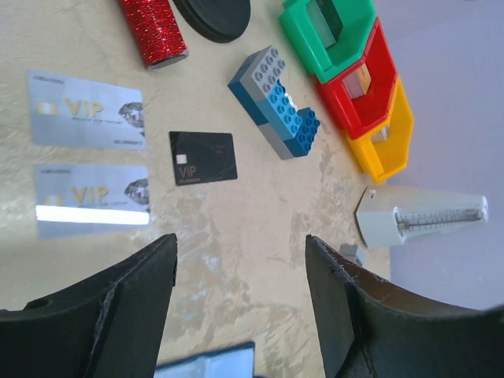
<question>What's the approach distance from the fingertips to the dark card @ (201, 155)? In cm, please.</question>
<answer>16.2cm more.</answer>
<question>Lateral offset, tool tip to the dark card @ (201, 155)? In cm, please.</question>
<answer>Roughly 4.8cm to the left for the dark card @ (201, 155).</answer>
